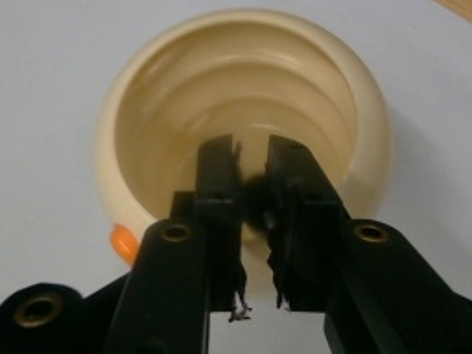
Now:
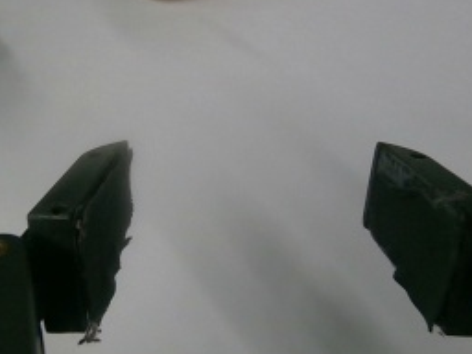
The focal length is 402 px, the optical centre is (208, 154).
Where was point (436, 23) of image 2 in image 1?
out of view
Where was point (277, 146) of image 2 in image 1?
out of view
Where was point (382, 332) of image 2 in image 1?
out of view
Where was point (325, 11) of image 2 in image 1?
out of view
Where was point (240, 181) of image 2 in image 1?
out of view
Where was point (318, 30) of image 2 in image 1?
out of view
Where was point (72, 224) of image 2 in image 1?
on the gripper
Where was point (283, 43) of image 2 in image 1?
out of view
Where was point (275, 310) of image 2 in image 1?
out of view
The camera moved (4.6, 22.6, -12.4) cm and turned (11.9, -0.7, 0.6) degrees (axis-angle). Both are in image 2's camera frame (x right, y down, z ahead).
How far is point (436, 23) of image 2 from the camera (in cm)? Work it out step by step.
Same point in image 1: out of view, so can't triangulate
Depth by eye ≈ 24.3 cm
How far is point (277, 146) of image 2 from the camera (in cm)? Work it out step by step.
Same point in image 1: out of view, so can't triangulate
Depth by eye ≈ 21.9 cm
